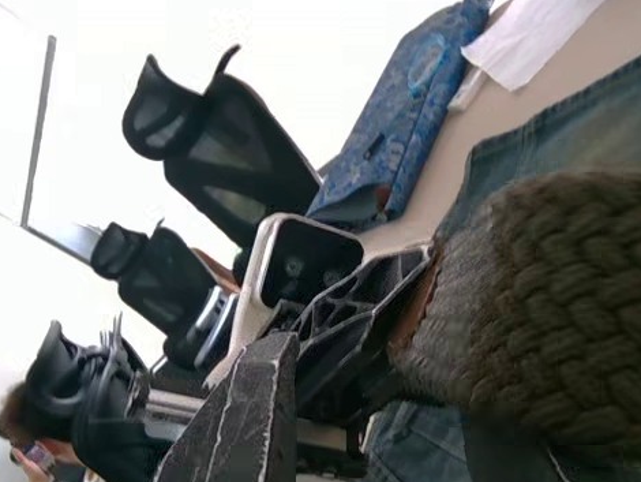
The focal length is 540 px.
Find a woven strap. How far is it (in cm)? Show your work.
Pixel: (602, 312)
Edges: (581, 450), (608, 175)
Apparent size = √((608 − 581)² + (450 − 175)²) = 276 px
True size ≈ 3.3 cm
Distance = focal length × true size ÷ apparent size = 540 × 3.3 ÷ 276 = 6.5 cm
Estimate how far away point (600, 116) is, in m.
0.38
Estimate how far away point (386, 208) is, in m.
0.60
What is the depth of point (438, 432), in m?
0.32
